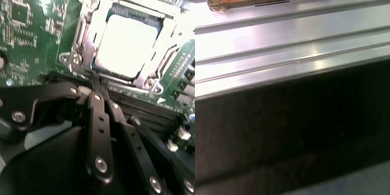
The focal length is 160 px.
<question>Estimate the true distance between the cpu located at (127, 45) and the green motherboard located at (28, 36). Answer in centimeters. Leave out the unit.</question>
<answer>8.8</answer>
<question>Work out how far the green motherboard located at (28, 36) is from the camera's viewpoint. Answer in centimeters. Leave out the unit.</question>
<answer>14.0</answer>
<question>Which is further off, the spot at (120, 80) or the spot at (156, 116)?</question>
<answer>spot at (156, 116)</answer>
